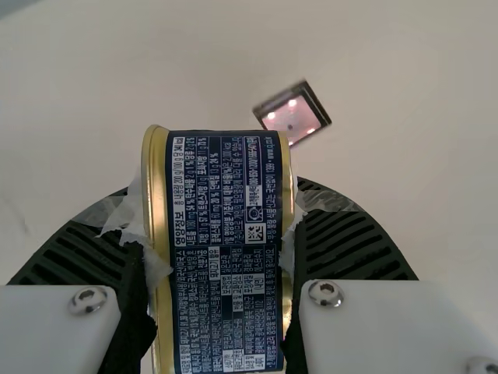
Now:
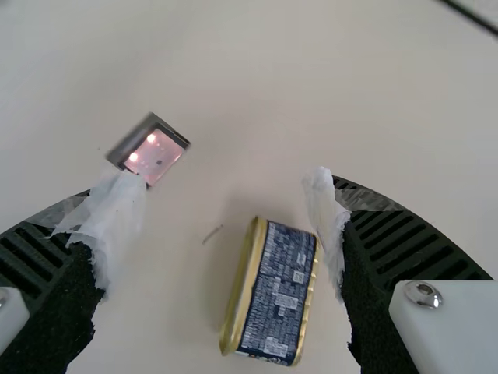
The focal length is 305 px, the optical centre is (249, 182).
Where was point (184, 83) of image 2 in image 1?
[341, 61]
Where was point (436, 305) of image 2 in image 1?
on the gripper
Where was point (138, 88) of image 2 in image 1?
[298, 52]
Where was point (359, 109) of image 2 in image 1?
out of view
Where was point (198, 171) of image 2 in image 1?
[326, 149]
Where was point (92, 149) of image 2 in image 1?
[243, 97]
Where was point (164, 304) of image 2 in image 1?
hidden
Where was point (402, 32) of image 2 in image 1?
out of view
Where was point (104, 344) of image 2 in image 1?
hidden
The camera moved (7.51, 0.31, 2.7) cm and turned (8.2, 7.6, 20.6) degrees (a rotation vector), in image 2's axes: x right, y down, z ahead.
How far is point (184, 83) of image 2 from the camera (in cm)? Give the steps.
Match in image 1: (341, 61)
Lens distortion: small
With the camera's turn undone = (341, 61) rotated by (-8.2, -7.6, -20.6) degrees = (259, 95)
Parallax in x = 259 - 184 = 75 px
Pixels from centre = 259 - 249 = 10 px
Depth = (focal length × move right - pixels from centre × move ahead) / parallax = (305 × 7.51 - 10 × 2.7) / 75 = (2290.55 - 27) / 75 = 2263.55 / 75 = 30.2 cm
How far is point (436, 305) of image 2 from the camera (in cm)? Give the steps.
Match in image 1: it moves with the camera, so can't triangulate
Estimated depth ≈ 6.4 cm
